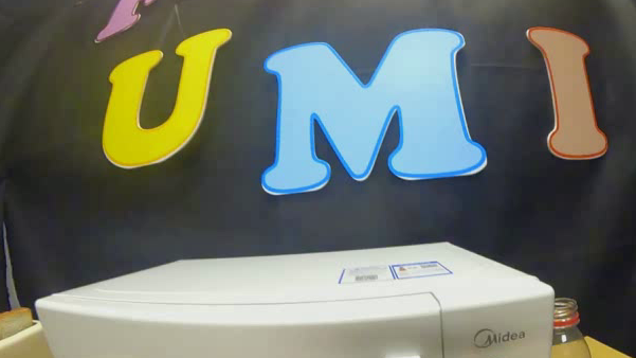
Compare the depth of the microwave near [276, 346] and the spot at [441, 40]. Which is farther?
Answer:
The spot at [441, 40]
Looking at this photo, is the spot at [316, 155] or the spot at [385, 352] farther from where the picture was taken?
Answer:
The spot at [316, 155]
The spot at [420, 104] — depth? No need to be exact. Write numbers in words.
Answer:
Fifty centimetres
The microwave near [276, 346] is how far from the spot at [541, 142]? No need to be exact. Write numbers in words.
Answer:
Fifty-one centimetres
